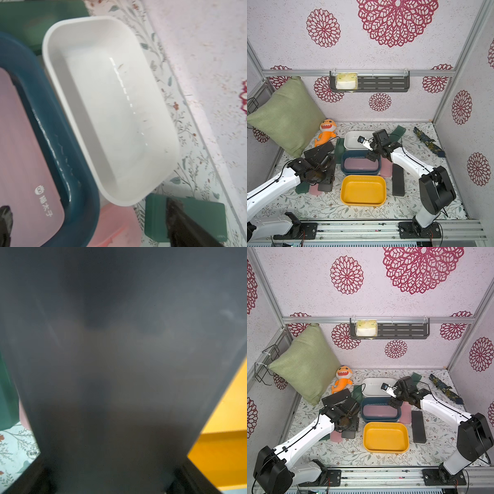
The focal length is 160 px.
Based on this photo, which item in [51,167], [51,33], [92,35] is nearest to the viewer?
[51,33]

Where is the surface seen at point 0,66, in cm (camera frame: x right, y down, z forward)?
(-16.1, -7.0, 18.1)

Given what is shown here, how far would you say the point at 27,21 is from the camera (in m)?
0.219

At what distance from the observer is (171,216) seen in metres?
0.097

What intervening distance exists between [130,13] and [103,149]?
305mm

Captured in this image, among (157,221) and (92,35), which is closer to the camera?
(92,35)

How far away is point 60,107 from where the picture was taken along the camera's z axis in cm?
17.6

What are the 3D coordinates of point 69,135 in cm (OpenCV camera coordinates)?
(-6.3, 1.2, 17.6)

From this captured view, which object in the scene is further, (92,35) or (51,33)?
(92,35)

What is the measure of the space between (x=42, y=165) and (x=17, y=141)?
0.043m

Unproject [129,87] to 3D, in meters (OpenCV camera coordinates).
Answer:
(0.007, -0.065, 0.315)

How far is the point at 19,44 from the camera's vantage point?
0.531 ft

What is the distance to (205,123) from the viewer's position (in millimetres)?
472

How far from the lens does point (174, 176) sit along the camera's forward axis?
1.195 feet

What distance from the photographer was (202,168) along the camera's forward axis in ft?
1.391

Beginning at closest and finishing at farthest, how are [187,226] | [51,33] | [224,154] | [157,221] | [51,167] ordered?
[187,226]
[51,33]
[51,167]
[157,221]
[224,154]

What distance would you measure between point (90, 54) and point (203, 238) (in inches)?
11.33

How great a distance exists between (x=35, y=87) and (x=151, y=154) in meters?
0.224

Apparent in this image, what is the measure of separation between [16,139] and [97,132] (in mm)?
131

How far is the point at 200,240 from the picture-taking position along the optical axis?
7.6cm

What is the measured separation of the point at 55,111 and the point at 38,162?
67 millimetres

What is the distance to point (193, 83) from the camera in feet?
1.496

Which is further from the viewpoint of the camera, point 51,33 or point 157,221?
point 157,221
